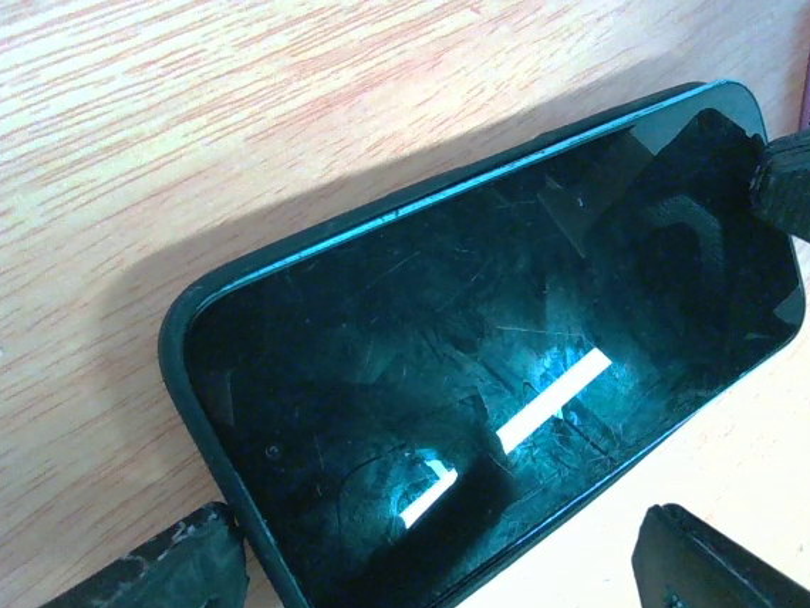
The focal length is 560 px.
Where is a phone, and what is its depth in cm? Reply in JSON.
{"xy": [409, 384], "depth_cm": 10.4}
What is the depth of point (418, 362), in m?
0.105
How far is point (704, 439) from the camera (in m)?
0.160
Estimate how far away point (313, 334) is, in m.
0.096
